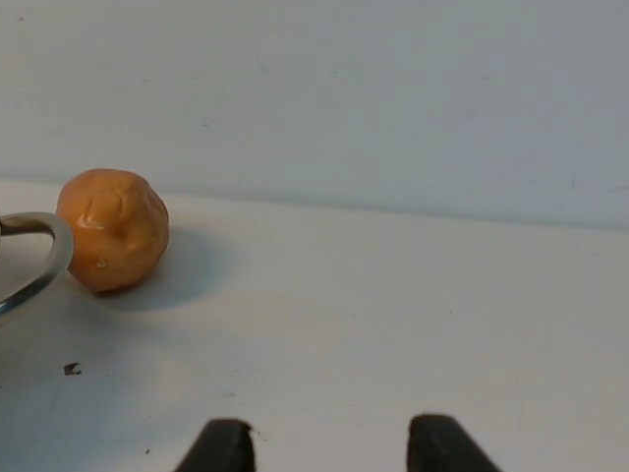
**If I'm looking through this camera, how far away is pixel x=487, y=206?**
62.3 centimetres.

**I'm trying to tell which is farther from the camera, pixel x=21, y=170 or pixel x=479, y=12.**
Pixel x=21, y=170.

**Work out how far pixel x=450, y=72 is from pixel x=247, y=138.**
14.5 centimetres.

